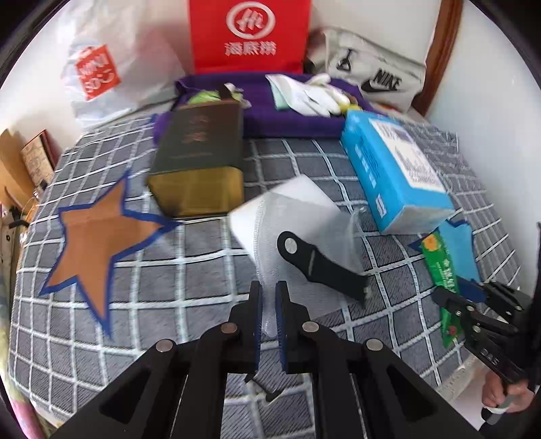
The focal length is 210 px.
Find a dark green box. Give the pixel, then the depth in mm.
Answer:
(199, 165), 139 mm

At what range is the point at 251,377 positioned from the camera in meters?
0.12

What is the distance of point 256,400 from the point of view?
0.12m

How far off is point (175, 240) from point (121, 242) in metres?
0.06

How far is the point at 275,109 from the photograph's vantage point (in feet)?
0.95

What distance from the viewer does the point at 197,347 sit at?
62mm

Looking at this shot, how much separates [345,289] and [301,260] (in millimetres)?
48

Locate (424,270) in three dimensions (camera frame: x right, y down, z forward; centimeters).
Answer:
(16.8, 3.9, 17.3)

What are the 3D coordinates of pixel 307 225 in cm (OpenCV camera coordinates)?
(3.1, -0.8, 15.9)

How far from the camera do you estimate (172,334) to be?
134 mm

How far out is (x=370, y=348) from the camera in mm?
60

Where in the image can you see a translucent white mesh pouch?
[304, 233]

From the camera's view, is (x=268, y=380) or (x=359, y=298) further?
(x=359, y=298)

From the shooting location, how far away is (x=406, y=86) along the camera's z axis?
1.106 feet

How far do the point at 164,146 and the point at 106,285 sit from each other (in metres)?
0.14

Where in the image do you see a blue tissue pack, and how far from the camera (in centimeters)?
[395, 175], 16.1 centimeters

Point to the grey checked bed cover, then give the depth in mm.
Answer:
(189,270), 162 mm

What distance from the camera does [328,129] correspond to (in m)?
0.25

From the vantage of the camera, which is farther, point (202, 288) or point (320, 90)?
point (320, 90)

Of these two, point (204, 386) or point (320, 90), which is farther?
point (320, 90)

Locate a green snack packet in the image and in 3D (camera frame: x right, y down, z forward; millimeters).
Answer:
[443,273], at (176, 39, 151)

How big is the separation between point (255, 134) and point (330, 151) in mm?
101
